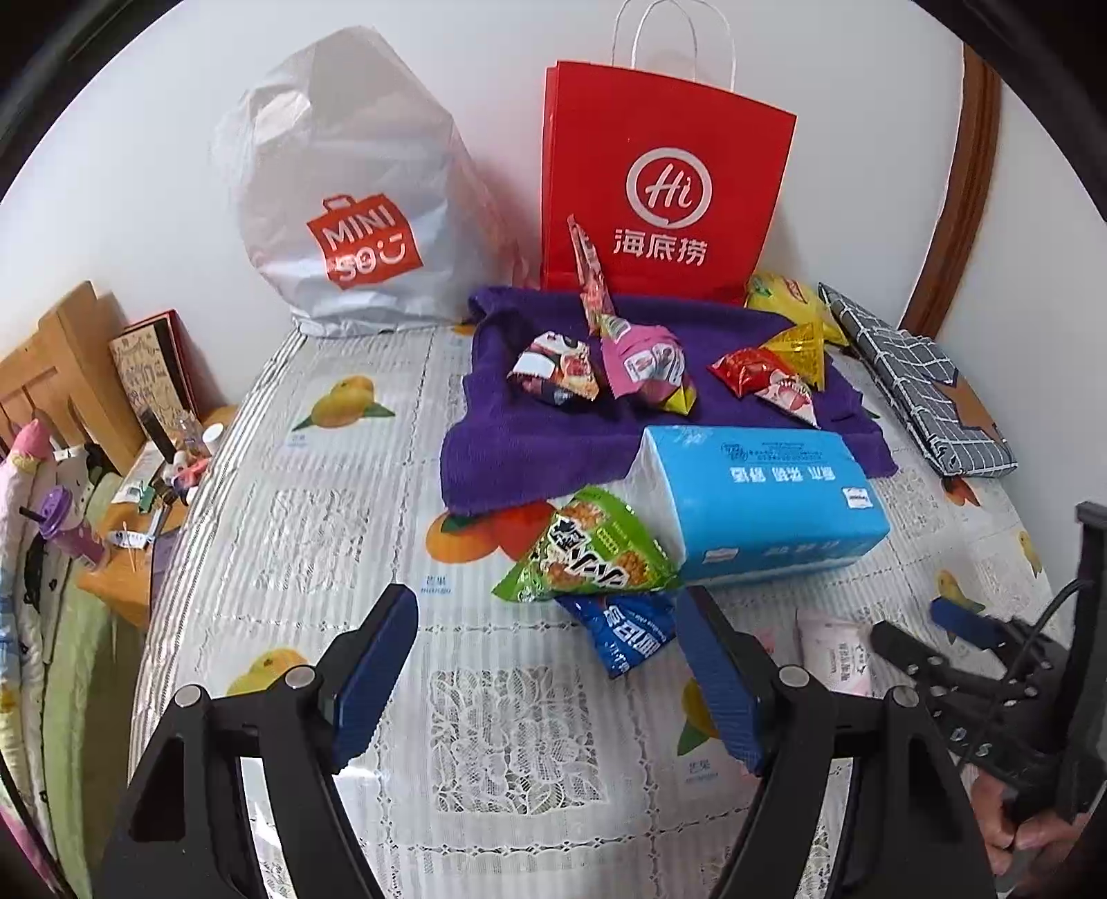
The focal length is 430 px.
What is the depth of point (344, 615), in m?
0.208
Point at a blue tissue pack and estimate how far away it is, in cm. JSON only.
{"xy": [755, 498], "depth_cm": 20.2}
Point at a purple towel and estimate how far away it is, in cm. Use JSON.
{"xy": [526, 450], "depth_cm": 24.6}
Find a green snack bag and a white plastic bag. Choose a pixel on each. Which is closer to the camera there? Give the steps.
Green snack bag: at (589, 554), depth ≈ 19.2 cm
White plastic bag: at (346, 201), depth ≈ 26.5 cm
Comparison: 19.2 < 26.5
Closer: green snack bag
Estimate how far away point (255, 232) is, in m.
0.275
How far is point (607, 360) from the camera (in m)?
0.283
